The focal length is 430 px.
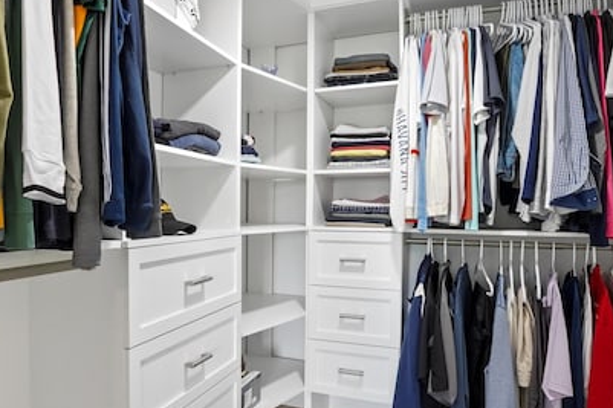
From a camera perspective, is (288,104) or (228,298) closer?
(228,298)

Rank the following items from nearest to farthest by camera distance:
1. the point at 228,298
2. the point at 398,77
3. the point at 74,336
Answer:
the point at 74,336 < the point at 228,298 < the point at 398,77

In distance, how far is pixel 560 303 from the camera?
172cm

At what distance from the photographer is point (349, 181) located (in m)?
2.38

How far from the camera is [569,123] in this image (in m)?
1.62

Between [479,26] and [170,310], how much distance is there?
1667mm

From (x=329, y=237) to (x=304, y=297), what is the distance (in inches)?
15.1

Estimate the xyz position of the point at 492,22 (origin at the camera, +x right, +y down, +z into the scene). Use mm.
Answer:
(878, -865, 2117)

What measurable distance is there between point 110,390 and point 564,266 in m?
1.94

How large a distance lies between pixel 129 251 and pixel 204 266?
0.35 metres

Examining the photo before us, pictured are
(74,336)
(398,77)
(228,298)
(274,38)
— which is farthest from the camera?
(274,38)

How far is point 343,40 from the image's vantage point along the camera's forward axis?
7.97 ft

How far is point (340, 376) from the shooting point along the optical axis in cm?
201

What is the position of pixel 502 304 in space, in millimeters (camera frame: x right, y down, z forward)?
(758, 395, 1735)

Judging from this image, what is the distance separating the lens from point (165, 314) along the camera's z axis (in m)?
1.22

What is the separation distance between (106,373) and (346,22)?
76.1 inches

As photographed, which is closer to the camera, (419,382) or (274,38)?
(419,382)

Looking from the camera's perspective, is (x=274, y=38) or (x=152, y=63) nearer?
(x=152, y=63)

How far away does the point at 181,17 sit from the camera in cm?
138

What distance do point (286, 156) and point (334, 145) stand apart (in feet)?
1.18

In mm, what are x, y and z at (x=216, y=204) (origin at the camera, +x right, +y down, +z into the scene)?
(-355, 0, 1650)

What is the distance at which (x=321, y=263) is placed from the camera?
2.05 metres

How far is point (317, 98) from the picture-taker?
6.94 feet
